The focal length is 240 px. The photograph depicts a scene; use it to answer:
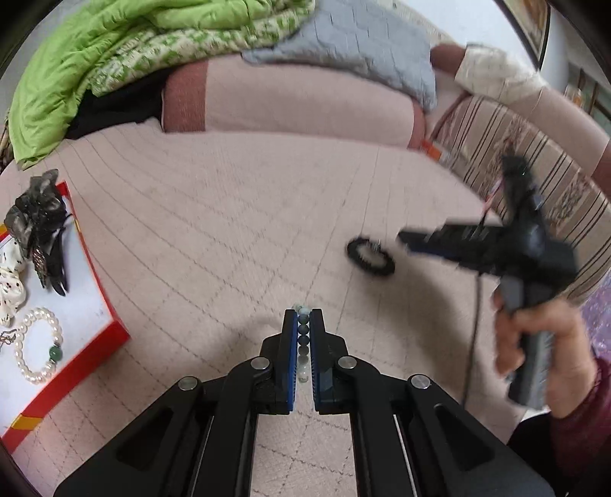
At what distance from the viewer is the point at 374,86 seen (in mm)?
532

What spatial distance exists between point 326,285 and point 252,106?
1.462 ft

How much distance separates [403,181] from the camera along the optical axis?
455mm

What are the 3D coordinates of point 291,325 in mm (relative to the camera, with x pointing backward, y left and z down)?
(-104, 6, 32)

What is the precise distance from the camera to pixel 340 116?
533 mm

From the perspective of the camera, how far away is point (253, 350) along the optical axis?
0.162 metres

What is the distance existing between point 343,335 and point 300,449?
0.330 ft

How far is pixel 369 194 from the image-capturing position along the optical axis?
1.211 feet

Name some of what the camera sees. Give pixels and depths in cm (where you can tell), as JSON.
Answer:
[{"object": "red tray", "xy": [96, 339]}, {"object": "striped sofa", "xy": [535, 164]}, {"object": "pearl bracelet", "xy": [36, 346]}, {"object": "pale bead bracelet", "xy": [303, 337]}, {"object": "black beaded bracelet", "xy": [370, 257]}, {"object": "long pink bolster", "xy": [286, 103], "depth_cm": 46.5}]

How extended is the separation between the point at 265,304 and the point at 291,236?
90mm

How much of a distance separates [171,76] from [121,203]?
362mm

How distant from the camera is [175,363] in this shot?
0.137 metres

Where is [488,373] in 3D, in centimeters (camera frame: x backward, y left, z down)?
(-18.0, -21.0, 13.4)

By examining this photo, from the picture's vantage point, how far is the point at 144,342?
0.453 ft

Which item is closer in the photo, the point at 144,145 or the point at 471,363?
the point at 471,363

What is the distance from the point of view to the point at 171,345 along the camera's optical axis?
0.475ft

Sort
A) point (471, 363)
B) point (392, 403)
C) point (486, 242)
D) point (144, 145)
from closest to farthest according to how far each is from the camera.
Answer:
point (392, 403)
point (486, 242)
point (471, 363)
point (144, 145)

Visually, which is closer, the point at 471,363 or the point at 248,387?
the point at 248,387
